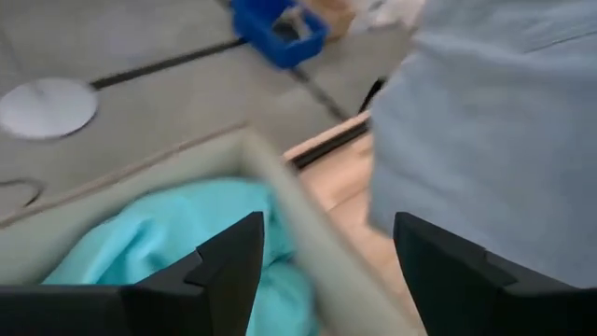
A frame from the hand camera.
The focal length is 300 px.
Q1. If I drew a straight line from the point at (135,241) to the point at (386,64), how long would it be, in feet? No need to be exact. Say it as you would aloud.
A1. Seven feet.

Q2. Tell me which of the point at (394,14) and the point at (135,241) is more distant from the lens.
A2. The point at (394,14).

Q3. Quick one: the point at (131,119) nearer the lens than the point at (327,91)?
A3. Yes.

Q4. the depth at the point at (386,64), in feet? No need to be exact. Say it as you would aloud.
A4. Seven feet.

